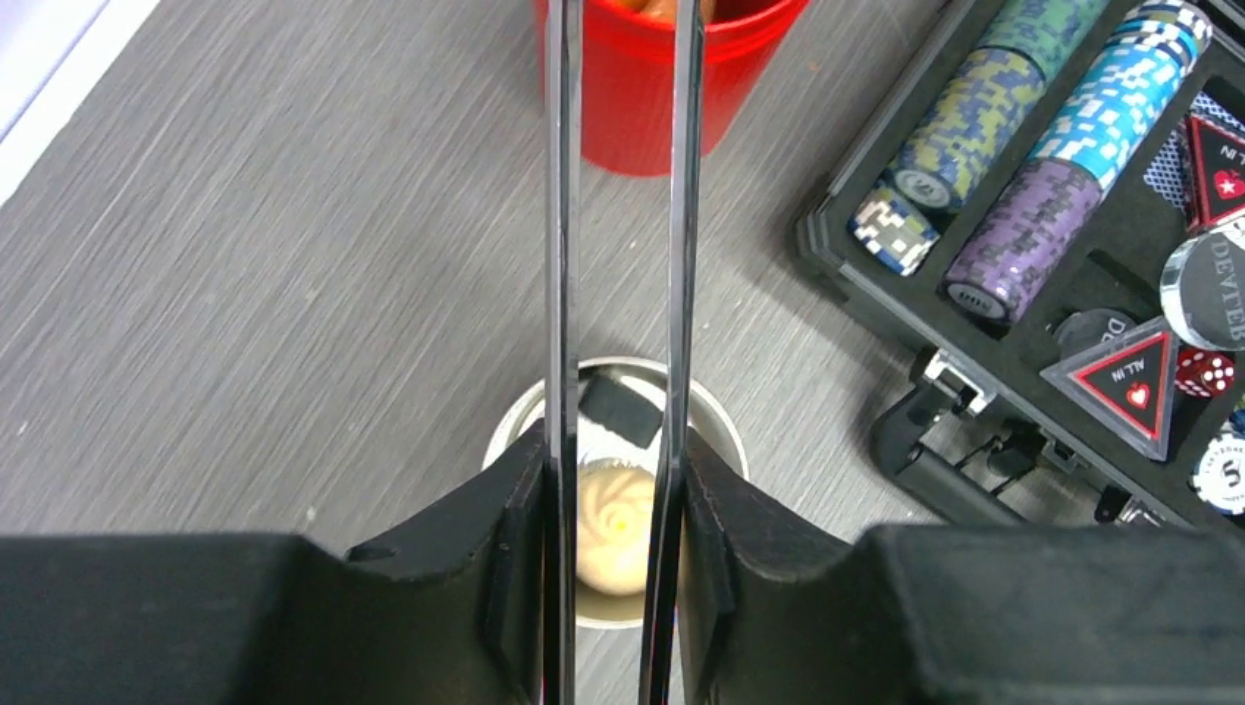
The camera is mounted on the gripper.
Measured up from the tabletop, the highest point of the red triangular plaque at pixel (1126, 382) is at 5.0 cm.
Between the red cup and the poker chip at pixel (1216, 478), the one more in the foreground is the red cup.
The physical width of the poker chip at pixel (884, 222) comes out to 3.7 cm.
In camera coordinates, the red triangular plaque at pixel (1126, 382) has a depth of 30.4 cm.
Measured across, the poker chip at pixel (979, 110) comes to 3.5 cm.
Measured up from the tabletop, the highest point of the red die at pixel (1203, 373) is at 5.7 cm.
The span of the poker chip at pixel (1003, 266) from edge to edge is 3.6 cm.
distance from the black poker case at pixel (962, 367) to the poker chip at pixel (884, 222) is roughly 7.9 cm
